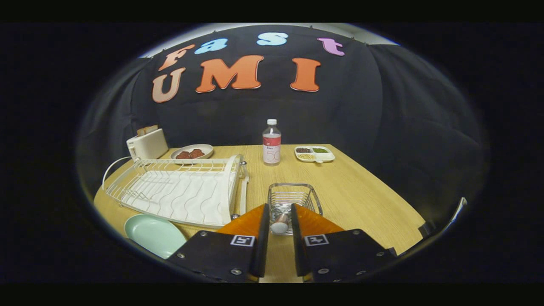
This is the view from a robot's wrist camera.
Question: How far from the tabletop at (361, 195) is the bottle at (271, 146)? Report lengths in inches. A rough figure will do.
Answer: 13 inches

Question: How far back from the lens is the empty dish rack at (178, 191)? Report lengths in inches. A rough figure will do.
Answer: 13 inches

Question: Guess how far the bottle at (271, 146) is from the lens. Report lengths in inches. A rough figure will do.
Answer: 18 inches

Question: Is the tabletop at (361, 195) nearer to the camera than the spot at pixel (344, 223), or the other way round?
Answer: the spot at pixel (344, 223)

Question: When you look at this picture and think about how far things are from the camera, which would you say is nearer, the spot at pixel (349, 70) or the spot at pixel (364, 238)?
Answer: the spot at pixel (364, 238)

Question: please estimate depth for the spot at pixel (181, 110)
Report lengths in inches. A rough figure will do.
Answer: 24 inches

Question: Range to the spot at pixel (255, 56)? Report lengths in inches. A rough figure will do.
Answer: 20 inches

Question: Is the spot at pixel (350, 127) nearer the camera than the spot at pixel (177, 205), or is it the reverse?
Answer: the spot at pixel (177, 205)

